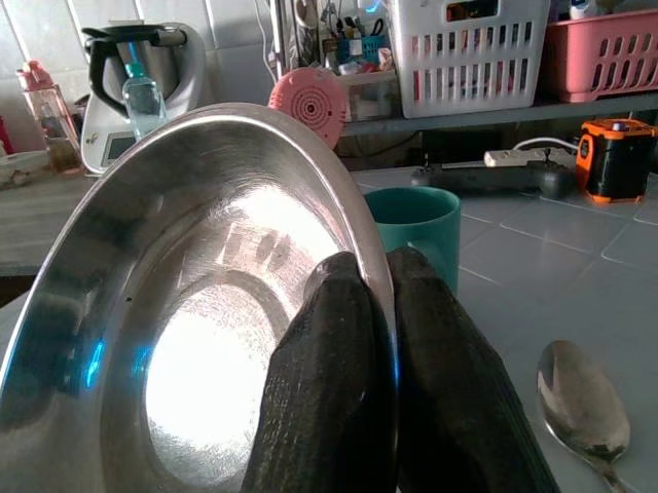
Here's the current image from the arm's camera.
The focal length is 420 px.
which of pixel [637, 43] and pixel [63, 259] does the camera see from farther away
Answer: Pixel [637, 43].
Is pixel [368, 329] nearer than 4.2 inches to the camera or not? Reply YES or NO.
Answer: YES.
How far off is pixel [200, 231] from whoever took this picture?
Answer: 6.8 inches.
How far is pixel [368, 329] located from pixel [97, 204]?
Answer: 5.5 inches.
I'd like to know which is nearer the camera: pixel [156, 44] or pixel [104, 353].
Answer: Pixel [104, 353].
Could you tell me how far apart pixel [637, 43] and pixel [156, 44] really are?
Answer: 35.2 inches.
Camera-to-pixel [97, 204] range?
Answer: 6.4 inches.
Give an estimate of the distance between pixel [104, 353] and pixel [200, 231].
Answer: 2.6 inches.
